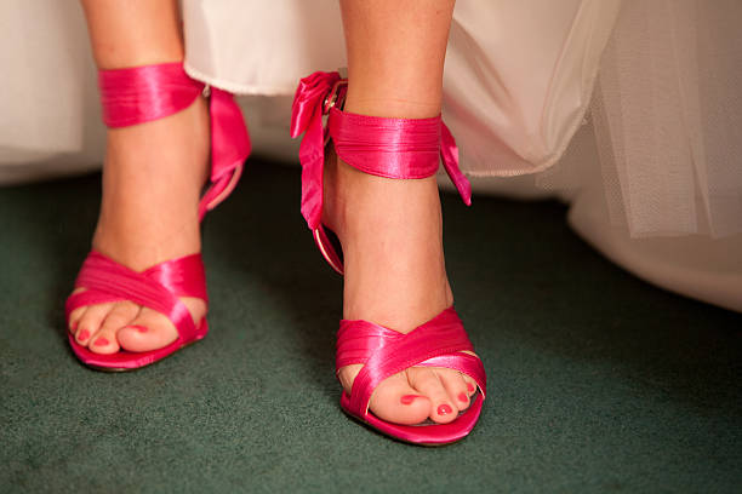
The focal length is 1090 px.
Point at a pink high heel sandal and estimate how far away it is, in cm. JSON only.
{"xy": [382, 160], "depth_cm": 65.2}
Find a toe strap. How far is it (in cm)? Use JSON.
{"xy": [404, 352], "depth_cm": 65.1}
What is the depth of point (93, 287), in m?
0.747
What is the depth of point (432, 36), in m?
0.637
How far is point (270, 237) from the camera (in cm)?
91.7
